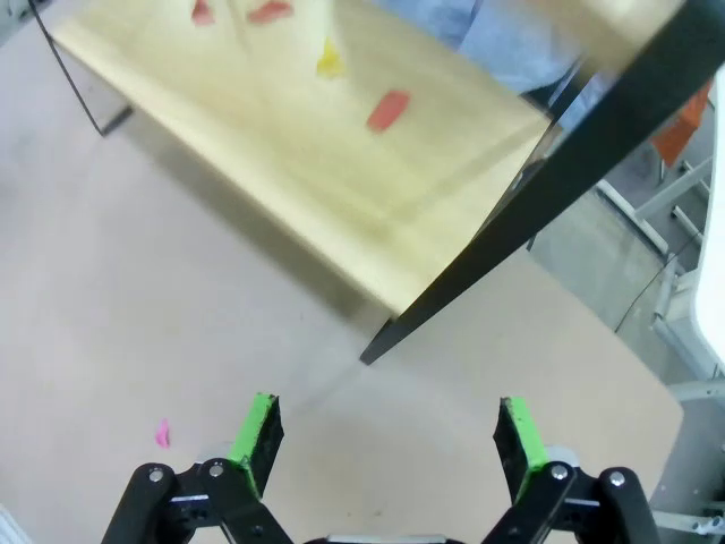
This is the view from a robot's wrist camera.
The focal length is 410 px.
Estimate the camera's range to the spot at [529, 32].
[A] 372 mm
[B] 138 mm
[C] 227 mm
A
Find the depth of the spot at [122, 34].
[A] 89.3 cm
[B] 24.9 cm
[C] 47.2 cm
B
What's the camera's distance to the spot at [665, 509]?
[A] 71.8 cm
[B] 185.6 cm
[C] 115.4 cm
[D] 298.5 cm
C
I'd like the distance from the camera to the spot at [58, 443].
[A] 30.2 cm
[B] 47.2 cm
A
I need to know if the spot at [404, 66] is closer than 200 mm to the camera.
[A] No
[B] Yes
A
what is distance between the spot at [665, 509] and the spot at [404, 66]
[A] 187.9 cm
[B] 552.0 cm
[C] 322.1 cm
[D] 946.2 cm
A
